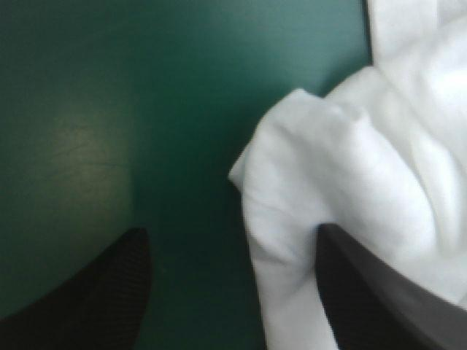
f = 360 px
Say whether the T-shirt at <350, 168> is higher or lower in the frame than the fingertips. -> The T-shirt at <350, 168> is higher in the frame.
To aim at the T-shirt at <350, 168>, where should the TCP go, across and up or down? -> 1.3 inches to the right and 1.2 inches up to line up with the T-shirt at <350, 168>.
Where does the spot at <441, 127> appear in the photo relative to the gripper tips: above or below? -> In the photo, the spot at <441, 127> is above the gripper tips.
